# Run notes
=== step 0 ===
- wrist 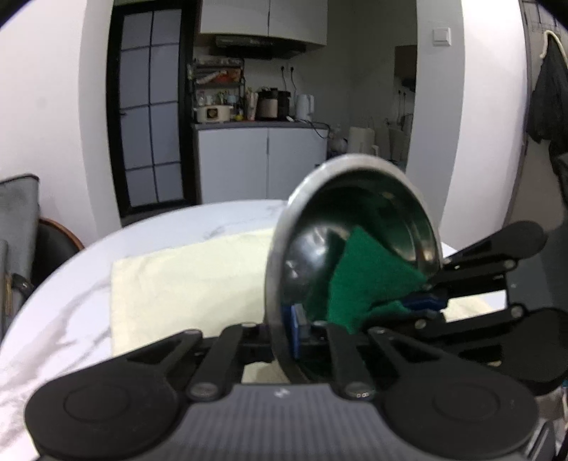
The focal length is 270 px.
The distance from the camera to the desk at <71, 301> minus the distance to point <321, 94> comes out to -1.88 meters.
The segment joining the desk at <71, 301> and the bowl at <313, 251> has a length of 0.25 meters.
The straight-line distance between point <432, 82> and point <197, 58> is 1.67 meters.
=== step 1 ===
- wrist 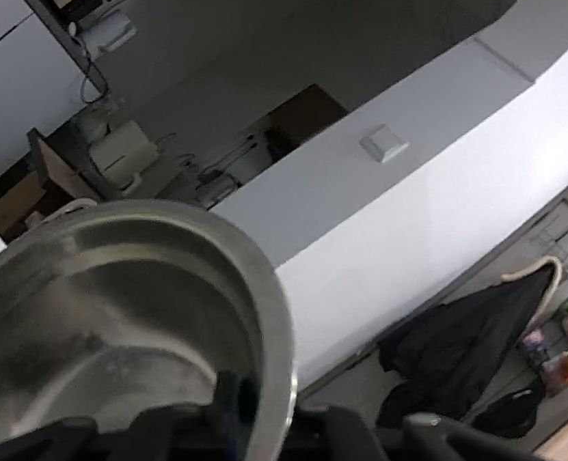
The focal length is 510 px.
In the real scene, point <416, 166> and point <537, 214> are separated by 1.01 meters, point to point.
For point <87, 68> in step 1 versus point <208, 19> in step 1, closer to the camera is point <87, 68> in step 1.
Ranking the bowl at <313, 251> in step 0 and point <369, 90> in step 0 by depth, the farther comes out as point <369, 90> in step 0.
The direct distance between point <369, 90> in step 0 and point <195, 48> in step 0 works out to 1.58 meters.
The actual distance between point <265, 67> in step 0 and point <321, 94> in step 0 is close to 0.59 meters.
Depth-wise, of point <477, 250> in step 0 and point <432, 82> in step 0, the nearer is point <477, 250> in step 0.
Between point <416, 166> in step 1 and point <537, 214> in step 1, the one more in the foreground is point <416, 166> in step 1.
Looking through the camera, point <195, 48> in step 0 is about 1.52 meters away.
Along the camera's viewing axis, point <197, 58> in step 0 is 1.54 meters out.
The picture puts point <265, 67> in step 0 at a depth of 1.79 meters.
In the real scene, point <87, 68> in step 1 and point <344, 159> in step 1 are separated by 1.14 meters, point to point.
